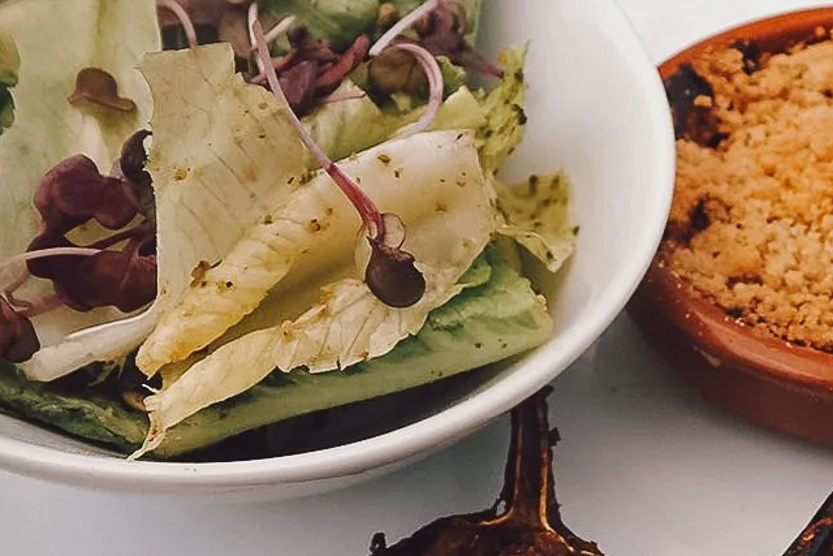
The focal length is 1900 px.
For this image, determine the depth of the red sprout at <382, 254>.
about 0.313 metres
